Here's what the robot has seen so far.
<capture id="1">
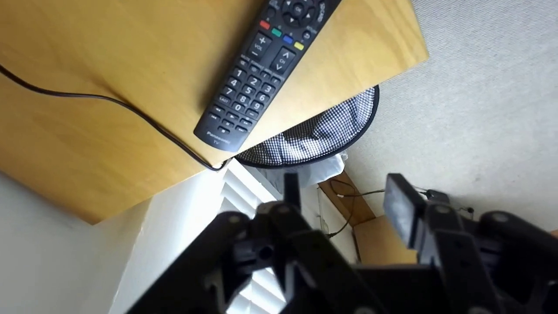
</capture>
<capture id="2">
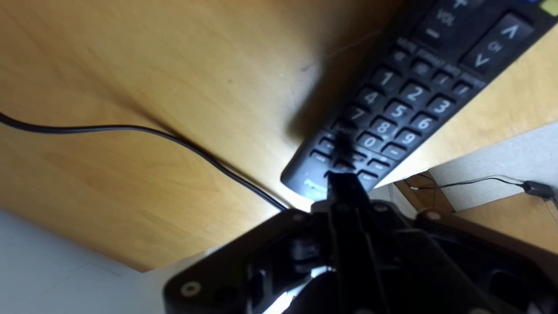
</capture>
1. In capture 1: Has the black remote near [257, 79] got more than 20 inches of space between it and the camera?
no
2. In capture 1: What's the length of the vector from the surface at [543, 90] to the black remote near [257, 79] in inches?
52.2 inches
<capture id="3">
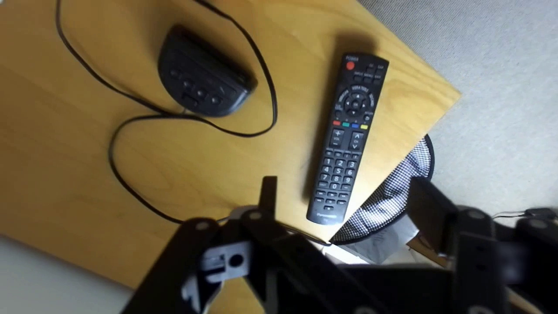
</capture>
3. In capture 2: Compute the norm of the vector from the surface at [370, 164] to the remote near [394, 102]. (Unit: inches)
1.5 inches
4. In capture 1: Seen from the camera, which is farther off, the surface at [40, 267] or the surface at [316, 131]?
the surface at [316, 131]
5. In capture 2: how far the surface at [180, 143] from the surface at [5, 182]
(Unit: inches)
6.6 inches
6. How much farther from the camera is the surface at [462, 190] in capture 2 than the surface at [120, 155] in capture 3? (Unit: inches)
37.4 inches
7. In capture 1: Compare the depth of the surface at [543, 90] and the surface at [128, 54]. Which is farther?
the surface at [543, 90]
